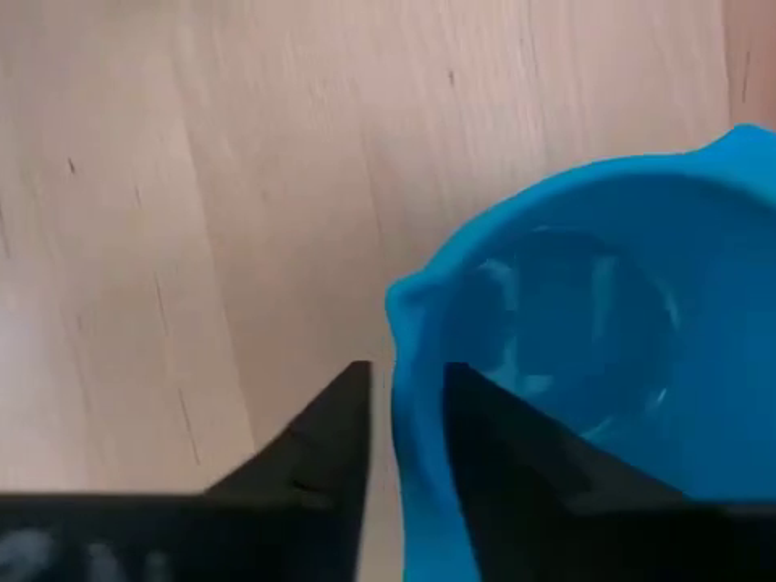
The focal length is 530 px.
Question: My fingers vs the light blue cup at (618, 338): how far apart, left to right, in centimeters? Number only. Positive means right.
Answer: +5.4

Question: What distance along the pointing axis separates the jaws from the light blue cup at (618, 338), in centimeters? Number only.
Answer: 2.0

